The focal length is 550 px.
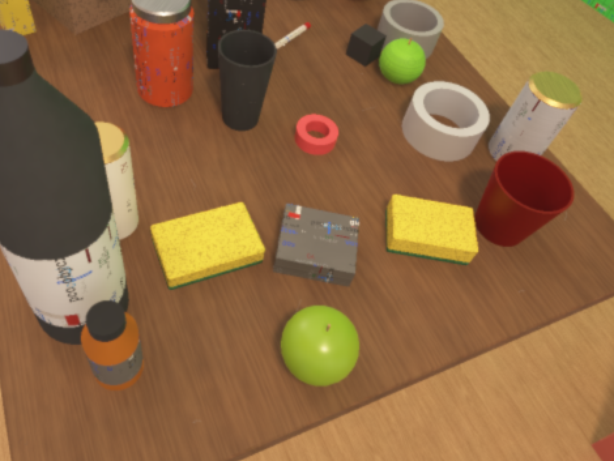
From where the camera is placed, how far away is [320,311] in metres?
0.513

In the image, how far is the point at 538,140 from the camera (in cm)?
70.0

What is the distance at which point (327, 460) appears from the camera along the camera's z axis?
1273 mm

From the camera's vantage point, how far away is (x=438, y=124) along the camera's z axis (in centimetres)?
70.8

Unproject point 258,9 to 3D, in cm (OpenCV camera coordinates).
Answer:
(-6.3, -28.6, 69.7)

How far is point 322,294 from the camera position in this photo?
59.5 cm

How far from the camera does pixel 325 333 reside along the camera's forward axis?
1.627ft

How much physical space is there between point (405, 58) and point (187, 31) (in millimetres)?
312

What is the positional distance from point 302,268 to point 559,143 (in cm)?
175.1

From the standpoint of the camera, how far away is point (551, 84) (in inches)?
26.48

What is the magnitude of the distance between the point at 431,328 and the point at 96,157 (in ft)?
1.287

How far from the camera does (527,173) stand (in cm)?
66.5

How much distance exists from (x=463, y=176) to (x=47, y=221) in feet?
1.754

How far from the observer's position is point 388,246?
2.076 feet

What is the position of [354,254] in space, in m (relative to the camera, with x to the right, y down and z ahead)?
(0.051, 0.025, 0.595)

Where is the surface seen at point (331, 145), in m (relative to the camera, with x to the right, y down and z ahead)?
(0.031, -0.109, 0.705)
